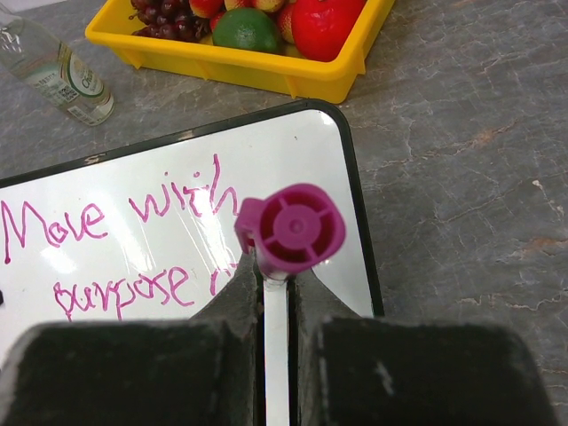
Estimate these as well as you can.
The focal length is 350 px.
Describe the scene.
A whiteboard with a dark frame and pink handwriting lies on a grey marbled surface. Beyond it are a clear bottle and a yellow container of fruit-like items. Dark gripper jaws are in the foreground, with a magenta and white object between them.
What's the distance from my viewpoint to the surface at (391, 170)? (in cm) Use a full sentence.
The distance from the camera to the surface at (391, 170) is 30.9 cm.
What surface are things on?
They are on a grey, marble-like surface with pale and brownish veins.
Tell me the distance between the camera and the surface at (475, 90). (in cm) Use a full sentence.
Seen from the camera, the surface at (475, 90) lies at a depth of 31.5 cm.
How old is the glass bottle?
I can't tell the bottle's age from the photo.
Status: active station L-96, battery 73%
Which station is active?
Station L-96
At what distance from the camera does the yellow tray located at (266, 78) appear? (in cm) Use a full sentence.
The range from the camera to the yellow tray located at (266, 78) is 36.2 cm.
